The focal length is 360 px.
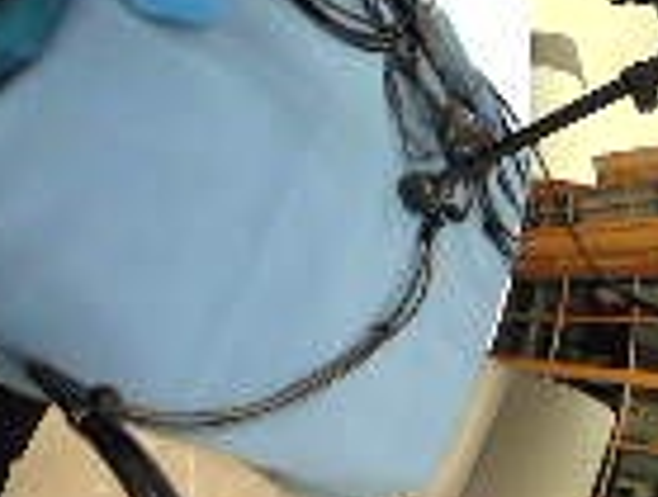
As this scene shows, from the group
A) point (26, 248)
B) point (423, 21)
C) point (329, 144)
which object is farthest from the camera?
point (423, 21)

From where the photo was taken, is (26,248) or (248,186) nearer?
(26,248)

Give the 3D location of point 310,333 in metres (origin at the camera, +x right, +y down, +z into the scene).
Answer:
(-0.011, 0.054, 0.234)

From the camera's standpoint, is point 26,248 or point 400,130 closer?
point 26,248

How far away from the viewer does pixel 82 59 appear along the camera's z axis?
0.520 feet

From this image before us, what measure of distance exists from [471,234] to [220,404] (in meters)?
0.33

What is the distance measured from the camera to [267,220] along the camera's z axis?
22.2 cm

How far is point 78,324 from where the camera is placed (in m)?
0.14

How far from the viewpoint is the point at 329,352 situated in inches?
9.59

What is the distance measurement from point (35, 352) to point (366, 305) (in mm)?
217

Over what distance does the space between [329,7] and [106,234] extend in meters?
0.26

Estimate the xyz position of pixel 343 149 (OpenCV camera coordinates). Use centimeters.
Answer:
(1.3, -7.3, 27.7)

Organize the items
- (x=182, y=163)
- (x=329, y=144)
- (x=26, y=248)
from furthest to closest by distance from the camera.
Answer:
(x=329, y=144) → (x=182, y=163) → (x=26, y=248)

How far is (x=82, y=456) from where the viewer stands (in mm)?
685

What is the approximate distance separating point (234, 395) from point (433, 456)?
0.778 feet

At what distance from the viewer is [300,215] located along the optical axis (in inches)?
9.42

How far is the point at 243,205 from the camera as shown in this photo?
0.21 m

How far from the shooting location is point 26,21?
0.444 ft

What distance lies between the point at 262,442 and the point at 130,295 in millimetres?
126

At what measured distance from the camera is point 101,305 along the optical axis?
150mm

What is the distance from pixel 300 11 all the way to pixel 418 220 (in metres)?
0.20

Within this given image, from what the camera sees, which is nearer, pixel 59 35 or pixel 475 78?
pixel 59 35

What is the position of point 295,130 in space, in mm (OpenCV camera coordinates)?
(-19, -80, 248)
